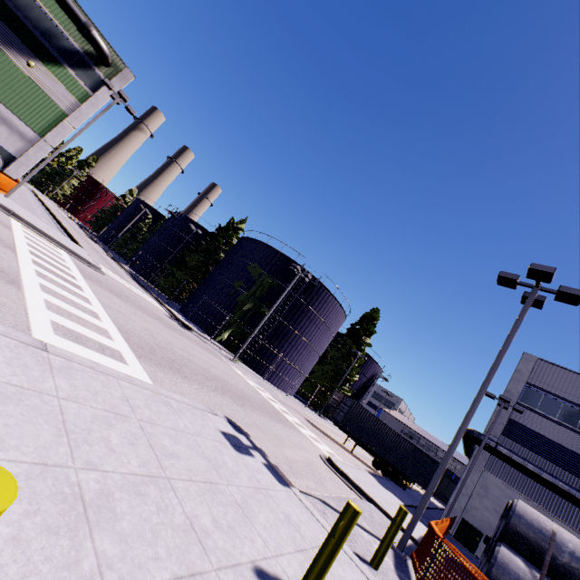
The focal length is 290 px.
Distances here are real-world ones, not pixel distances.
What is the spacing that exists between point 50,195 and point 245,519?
99063 mm

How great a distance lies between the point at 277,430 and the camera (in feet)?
41.6

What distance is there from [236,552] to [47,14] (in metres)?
36.1

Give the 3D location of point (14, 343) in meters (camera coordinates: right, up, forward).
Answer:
(-3.97, -0.78, 4.19)

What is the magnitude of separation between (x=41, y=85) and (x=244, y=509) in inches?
1333

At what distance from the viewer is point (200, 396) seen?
30.6 ft

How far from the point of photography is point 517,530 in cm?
1100

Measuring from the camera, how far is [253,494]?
507 cm

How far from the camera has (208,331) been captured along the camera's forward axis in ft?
101

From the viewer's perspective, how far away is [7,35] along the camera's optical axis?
2161 cm

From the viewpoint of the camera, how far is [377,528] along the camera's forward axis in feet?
29.9

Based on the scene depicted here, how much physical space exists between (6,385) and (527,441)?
29253mm

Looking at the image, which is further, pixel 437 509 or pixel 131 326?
pixel 437 509

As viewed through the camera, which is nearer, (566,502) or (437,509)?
(566,502)

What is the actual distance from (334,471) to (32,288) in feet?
42.7

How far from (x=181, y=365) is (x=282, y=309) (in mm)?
20587

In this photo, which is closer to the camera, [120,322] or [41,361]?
[41,361]

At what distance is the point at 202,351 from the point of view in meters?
18.9

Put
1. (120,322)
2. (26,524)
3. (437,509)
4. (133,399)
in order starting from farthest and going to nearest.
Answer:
(437,509) > (120,322) > (133,399) > (26,524)

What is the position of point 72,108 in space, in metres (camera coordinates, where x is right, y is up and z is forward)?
(-18.91, 15.83, 25.27)

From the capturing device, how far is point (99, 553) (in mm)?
2330

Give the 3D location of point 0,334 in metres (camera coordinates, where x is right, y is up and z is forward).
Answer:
(-4.13, -0.64, 4.14)

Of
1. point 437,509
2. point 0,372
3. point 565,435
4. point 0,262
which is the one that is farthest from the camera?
point 437,509
